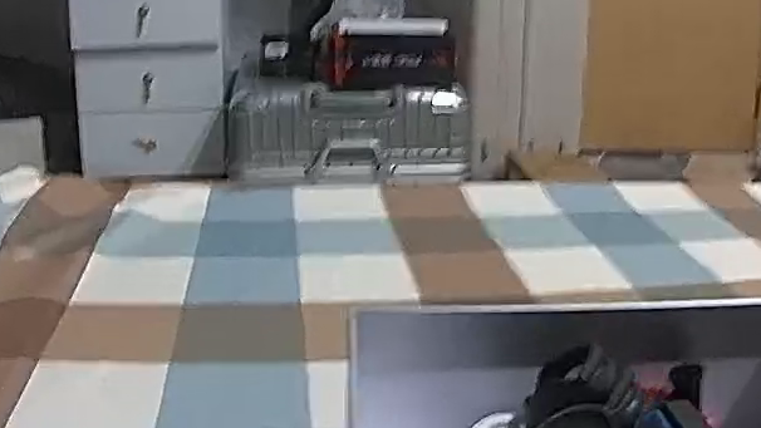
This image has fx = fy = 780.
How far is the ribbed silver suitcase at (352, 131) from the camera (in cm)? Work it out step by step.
Actual span ≈ 46.5 cm
Edges: (230, 131), (467, 131)
Span in the image = 467 - 230 = 237 px
Depth = focal length × actual span / span in the image = 780 × 46.5 / 237 = 153.0 cm
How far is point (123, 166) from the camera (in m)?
1.769
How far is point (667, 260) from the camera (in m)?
0.454
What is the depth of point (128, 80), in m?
1.701
